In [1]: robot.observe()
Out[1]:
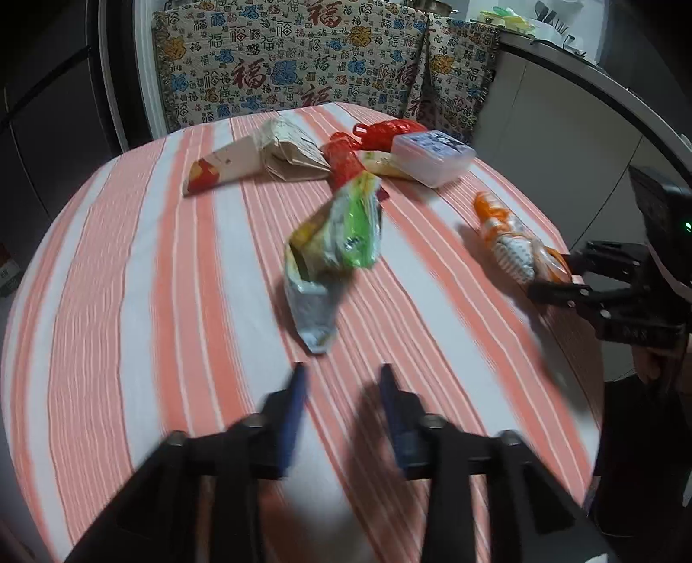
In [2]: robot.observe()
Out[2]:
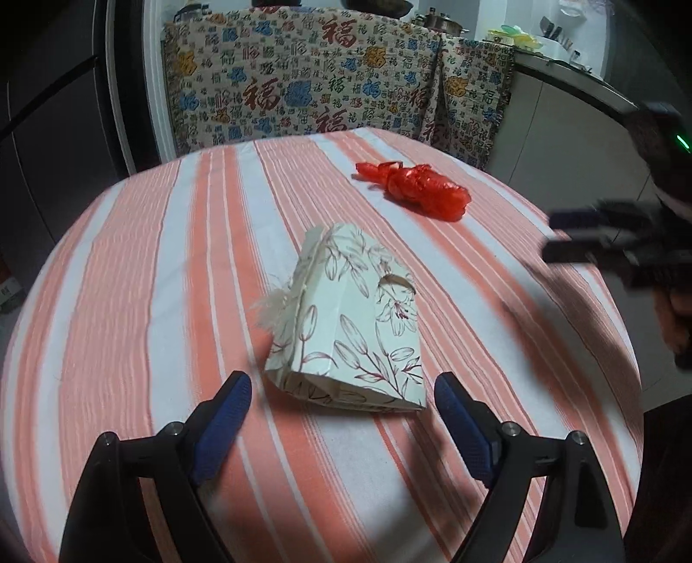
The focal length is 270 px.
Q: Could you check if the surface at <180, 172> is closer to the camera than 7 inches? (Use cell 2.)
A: No.
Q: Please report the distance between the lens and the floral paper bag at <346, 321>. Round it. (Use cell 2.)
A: Around 4 inches.
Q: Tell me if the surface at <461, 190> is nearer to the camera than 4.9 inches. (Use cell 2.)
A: No.
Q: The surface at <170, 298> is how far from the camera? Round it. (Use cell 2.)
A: Around 6 inches.
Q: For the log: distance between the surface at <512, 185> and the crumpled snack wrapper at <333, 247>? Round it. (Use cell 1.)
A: Around 14 inches.
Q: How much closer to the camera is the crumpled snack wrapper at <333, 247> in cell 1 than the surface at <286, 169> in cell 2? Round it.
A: 6 inches.
